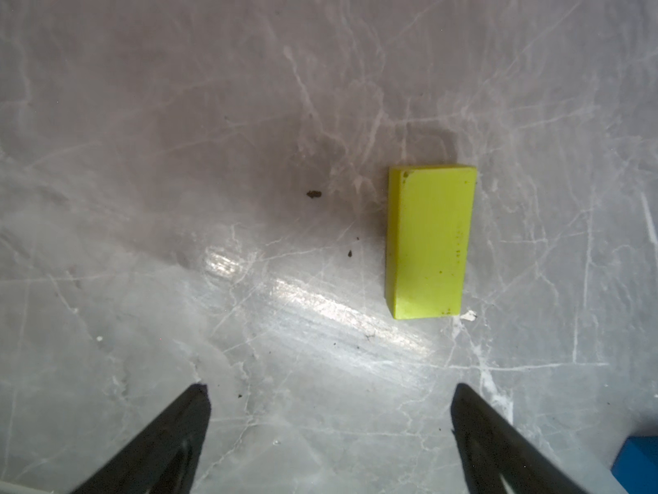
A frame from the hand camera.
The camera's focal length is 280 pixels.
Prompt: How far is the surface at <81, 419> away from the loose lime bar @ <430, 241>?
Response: distance from the surface at <81, 419> to the loose lime bar @ <430, 241> is roughly 0.199 metres

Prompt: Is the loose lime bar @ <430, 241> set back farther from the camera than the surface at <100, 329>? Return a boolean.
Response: false

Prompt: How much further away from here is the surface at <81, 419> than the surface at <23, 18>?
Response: The surface at <81, 419> sits deeper in the scene than the surface at <23, 18>, by 0.057 metres.

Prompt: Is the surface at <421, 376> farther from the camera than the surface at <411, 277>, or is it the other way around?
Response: Between the surface at <411, 277> and the surface at <421, 376>, the one that lies farther from the camera is the surface at <421, 376>.

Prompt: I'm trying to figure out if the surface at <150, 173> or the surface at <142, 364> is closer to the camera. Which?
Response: Of the surface at <150, 173> and the surface at <142, 364>, nearest the camera position is the surface at <150, 173>.

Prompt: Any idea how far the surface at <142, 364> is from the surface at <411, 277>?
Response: The estimated distance from the surface at <411, 277> to the surface at <142, 364> is 0.138 metres.

